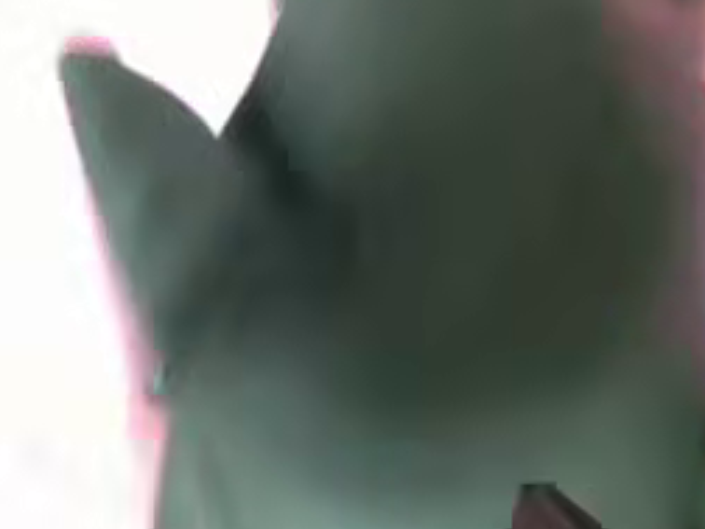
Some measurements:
Estimate the distance from the camera to the surface at (572,51). Use centimeters. Answer in JSON.
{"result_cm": 19.8}
Find the depth of the surface at (602,93). Use centimeters. Answer in JSON.
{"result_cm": 19.8}
the depth at the surface at (233,29) in centimeters? Answer in JSON.
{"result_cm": 23.8}
Of the two, the surface at (493,104) and the surface at (225,40), which is closest to the camera? Answer in JSON.
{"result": "surface at (493,104)"}
Looking at this photo, what's the depth of the surface at (639,275) in centimeters? Answer in JSON.
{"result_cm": 19.9}
The surface at (636,186) — depth in centimeters? Answer in JSON.
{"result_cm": 19.8}
What is the true 3D distance from the surface at (493,104) to the surface at (225,40) in centimeters? Answer in JSON.
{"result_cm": 8.0}
Based on this photo, what's the distance between the surface at (572,51) and the surface at (602,93) in centimeters? Answer in JSON.
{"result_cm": 1.1}
